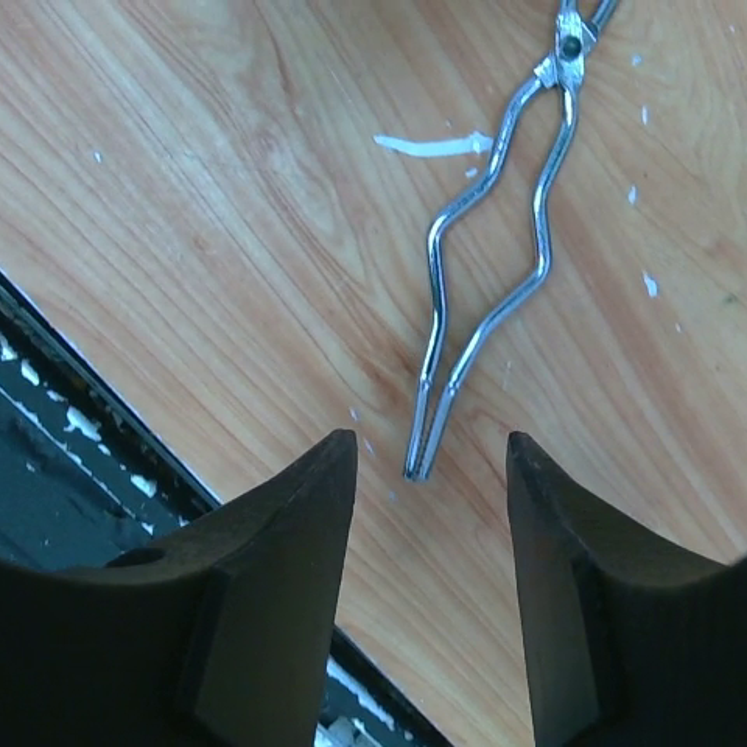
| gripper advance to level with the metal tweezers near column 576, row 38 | 8.4 cm. |
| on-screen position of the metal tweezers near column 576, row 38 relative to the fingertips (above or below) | Above. |
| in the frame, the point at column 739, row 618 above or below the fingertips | Below. |
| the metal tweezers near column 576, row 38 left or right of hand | Right. |
